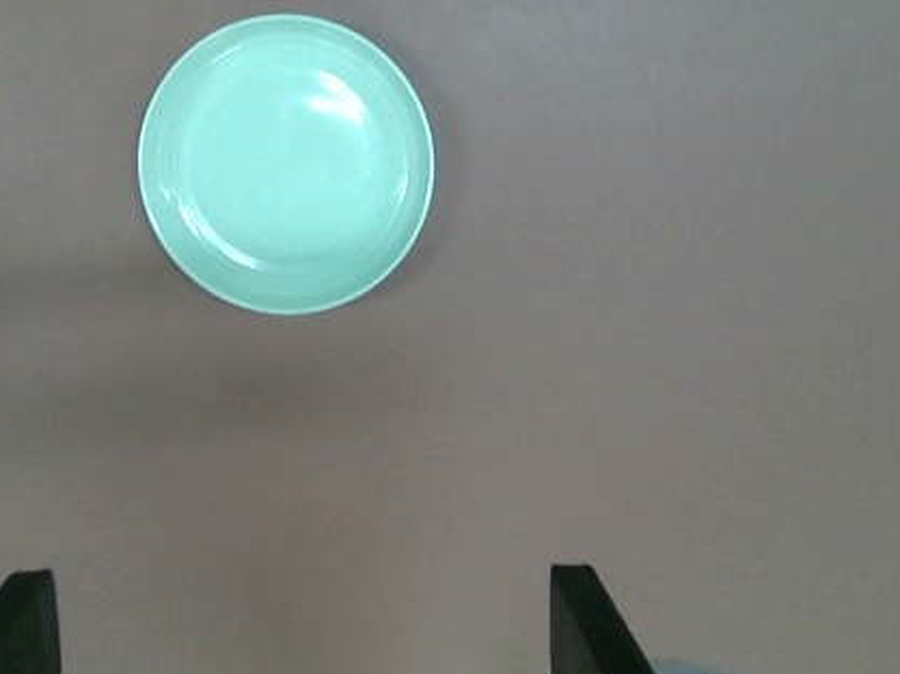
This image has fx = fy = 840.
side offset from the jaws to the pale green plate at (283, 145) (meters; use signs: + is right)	-0.037
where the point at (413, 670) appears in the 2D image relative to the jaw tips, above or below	below
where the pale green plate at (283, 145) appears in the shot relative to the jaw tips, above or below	above
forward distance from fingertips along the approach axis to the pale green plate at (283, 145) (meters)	0.428
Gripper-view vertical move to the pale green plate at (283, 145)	up
